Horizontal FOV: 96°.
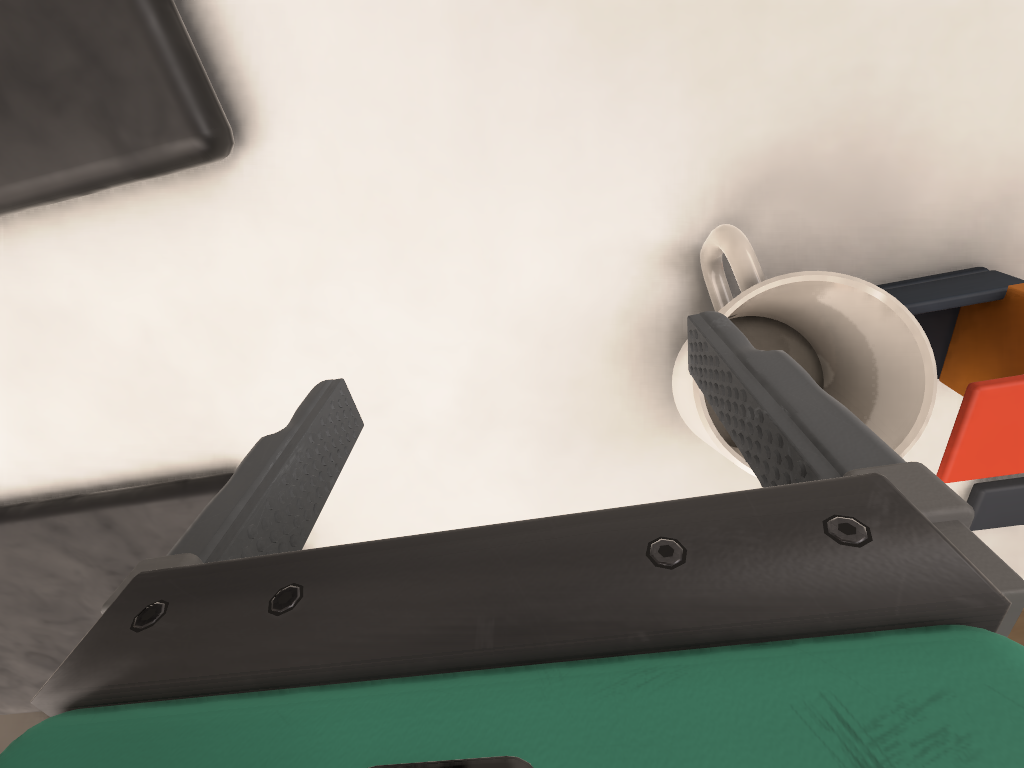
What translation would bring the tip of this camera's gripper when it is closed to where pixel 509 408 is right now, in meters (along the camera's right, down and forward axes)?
(-0.002, 0.020, 0.161)

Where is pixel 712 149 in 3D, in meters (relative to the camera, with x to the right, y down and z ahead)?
(0.100, -0.117, 0.233)

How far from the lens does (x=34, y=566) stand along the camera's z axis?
372 millimetres

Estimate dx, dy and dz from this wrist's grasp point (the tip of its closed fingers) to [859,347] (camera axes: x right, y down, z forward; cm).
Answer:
(16.5, -1.4, 6.9)

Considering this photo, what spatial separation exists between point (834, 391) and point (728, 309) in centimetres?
10.6

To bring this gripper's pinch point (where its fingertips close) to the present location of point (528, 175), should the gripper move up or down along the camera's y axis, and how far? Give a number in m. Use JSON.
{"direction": "up", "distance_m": 0.104}

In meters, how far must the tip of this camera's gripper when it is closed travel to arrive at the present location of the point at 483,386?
0.15

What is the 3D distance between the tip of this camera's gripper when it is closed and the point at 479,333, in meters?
0.14

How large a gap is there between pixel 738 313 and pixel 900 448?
0.336 feet

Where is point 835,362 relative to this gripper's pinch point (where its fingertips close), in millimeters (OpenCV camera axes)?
(172, -8, 96)

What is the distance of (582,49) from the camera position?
213mm

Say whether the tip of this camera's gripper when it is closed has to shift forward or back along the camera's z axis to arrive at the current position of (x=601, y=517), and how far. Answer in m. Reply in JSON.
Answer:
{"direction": "back", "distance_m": 0.089}

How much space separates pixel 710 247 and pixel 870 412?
0.348 ft

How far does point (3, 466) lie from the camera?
34.7 centimetres

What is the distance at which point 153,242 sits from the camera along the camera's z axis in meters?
0.26

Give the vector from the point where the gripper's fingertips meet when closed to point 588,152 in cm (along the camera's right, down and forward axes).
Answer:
(3.8, -11.3, 8.1)

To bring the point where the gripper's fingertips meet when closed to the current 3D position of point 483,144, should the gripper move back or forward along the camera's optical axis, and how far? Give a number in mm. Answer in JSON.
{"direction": "forward", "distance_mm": 80}

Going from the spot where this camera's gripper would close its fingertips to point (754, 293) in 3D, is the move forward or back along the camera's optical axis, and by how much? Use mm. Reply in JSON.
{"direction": "forward", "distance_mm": 42}

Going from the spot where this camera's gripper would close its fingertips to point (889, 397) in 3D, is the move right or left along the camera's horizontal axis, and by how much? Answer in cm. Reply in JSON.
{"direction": "right", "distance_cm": 16.4}

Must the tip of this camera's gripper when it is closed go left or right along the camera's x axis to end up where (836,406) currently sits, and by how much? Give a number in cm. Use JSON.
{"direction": "right", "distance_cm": 6.3}
